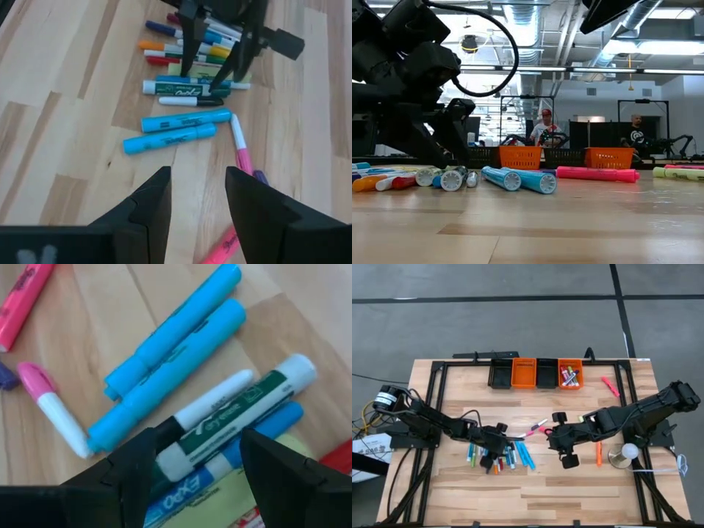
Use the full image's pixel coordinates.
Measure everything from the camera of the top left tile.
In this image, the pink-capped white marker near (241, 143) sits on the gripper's right.
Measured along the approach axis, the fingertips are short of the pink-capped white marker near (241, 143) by 0.19 meters.
